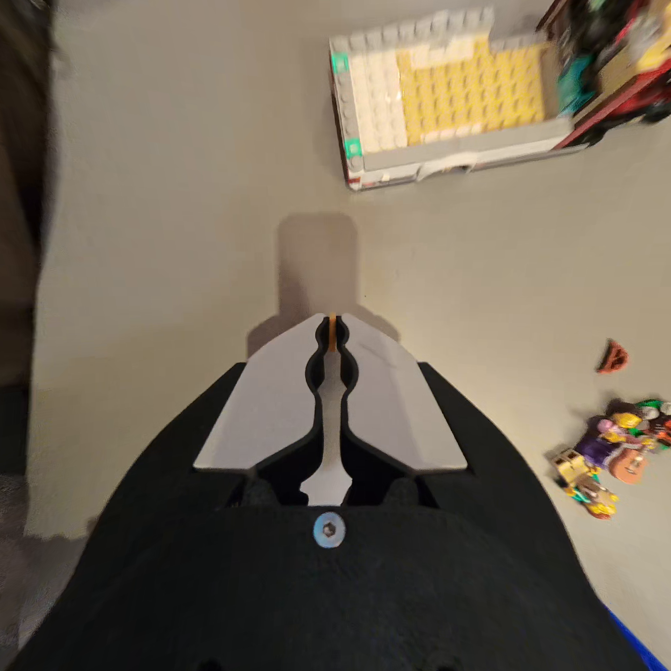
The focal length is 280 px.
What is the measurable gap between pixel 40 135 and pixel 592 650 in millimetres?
296

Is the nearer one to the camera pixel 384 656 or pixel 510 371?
pixel 384 656

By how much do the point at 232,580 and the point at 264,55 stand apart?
9.23 inches

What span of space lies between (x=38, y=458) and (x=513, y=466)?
27.0cm

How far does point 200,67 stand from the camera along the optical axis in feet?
0.538

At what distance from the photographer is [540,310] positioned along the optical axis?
0.173m

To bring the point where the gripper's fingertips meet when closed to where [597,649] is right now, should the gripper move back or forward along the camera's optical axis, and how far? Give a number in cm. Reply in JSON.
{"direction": "back", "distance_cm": 10.4}

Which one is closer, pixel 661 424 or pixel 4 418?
pixel 661 424

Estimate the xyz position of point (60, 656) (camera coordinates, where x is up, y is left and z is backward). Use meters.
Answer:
(-0.043, 0.037, -0.038)

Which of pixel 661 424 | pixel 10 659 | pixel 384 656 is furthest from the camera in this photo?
pixel 10 659

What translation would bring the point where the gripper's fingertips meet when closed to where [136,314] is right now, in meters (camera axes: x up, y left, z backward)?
(0.005, 0.124, -0.032)

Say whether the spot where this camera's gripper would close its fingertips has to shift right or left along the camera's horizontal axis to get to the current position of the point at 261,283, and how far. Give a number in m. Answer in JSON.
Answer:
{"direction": "left", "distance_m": 0.045}

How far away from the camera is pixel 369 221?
17.0cm

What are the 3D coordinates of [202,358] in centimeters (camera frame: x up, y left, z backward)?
(-1.5, 8.4, -17.9)

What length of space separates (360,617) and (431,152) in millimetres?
174

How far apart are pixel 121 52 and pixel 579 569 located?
28.8cm

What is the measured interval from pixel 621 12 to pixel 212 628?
223mm

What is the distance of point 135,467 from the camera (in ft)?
0.210

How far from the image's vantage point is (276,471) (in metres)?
0.067

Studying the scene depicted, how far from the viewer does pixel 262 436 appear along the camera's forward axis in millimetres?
71

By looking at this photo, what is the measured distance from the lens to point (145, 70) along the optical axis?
164 mm

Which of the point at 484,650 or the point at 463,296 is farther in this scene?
the point at 463,296

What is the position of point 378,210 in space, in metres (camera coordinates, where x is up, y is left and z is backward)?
(0.075, -0.026, -0.170)

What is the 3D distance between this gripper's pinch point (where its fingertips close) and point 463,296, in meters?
0.086

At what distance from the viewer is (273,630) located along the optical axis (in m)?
0.039

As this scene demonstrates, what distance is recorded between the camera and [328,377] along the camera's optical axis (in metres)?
0.179

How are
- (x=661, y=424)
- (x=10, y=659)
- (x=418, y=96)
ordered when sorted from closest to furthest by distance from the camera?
(x=418, y=96), (x=661, y=424), (x=10, y=659)
